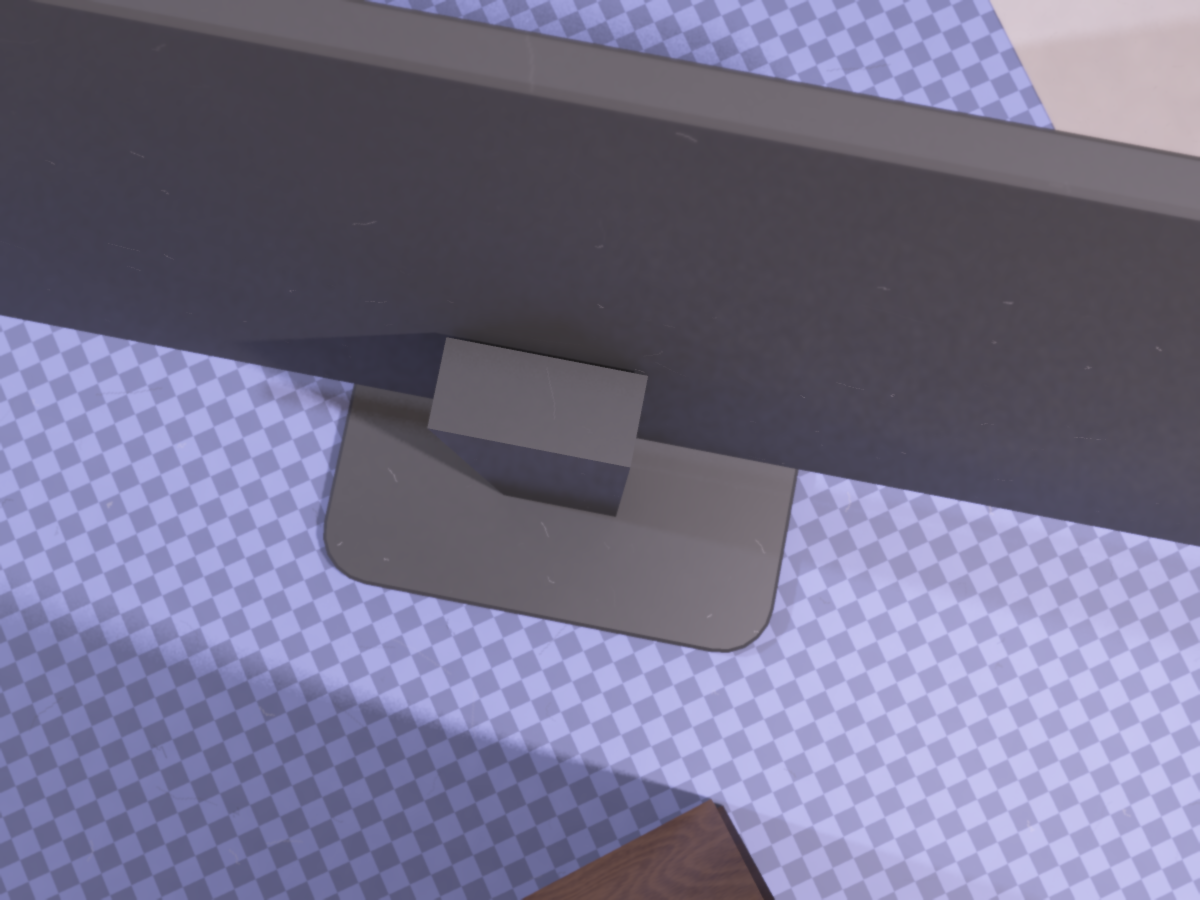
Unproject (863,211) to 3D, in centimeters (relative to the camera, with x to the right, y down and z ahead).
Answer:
(3.7, -3.3, 17.4)

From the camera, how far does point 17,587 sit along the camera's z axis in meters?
0.606

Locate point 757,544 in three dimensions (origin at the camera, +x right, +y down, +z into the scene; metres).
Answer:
(0.075, 0.045, 0.599)

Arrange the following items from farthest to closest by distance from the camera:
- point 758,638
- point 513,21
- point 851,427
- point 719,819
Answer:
point 513,21 > point 758,638 > point 719,819 > point 851,427

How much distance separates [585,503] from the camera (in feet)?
1.761

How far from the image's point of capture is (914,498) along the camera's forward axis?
24.07 inches

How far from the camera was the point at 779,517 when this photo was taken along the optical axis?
1.970 ft

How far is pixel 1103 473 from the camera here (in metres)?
0.358

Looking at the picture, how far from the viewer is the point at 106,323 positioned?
0.458 meters

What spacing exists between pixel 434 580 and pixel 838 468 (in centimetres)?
22.1

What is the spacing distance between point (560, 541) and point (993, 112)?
0.307 meters

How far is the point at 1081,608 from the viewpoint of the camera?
606 millimetres

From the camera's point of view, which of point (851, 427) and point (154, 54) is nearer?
point (154, 54)

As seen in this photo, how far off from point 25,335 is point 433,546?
0.230m

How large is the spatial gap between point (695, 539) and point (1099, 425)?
1.051 feet

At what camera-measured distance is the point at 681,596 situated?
59.6 centimetres

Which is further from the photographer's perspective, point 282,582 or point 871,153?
point 282,582
